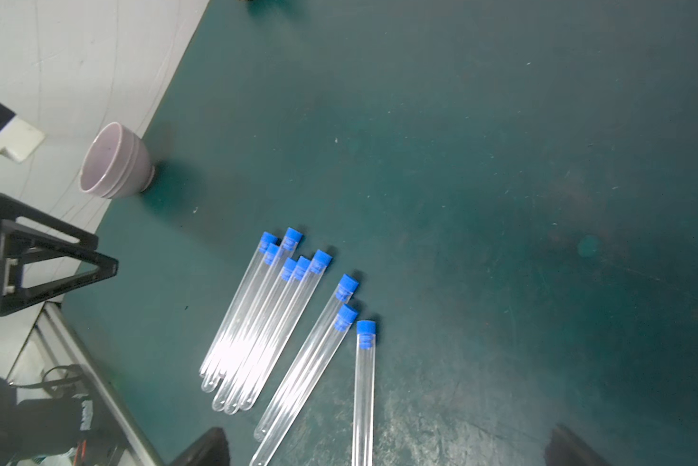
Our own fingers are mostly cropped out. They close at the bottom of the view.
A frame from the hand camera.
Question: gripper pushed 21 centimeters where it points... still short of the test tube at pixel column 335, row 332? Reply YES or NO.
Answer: NO.

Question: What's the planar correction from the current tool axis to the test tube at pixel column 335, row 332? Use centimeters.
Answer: The sideways and vertical offset from the gripper's axis to the test tube at pixel column 335, row 332 is 4.3 centimeters to the left and 9.0 centimeters down.

